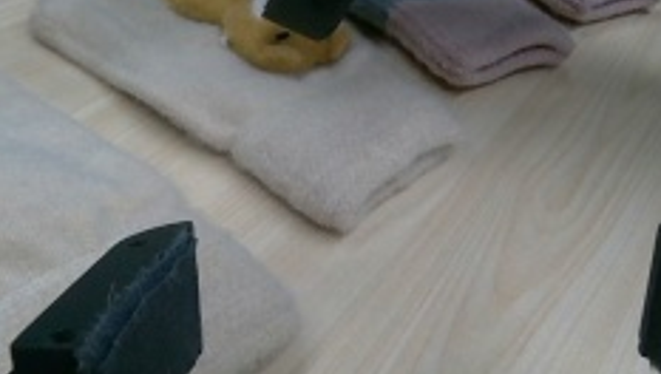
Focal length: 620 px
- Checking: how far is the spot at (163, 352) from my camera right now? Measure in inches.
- 3.4 in
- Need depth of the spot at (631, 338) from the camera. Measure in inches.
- 7.4 in
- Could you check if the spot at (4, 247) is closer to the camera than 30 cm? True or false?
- True
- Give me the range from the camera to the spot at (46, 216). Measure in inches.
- 6.7 in
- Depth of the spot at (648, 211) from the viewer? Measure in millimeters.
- 230 mm
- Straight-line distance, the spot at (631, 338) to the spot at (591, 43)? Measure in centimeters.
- 18.3 cm
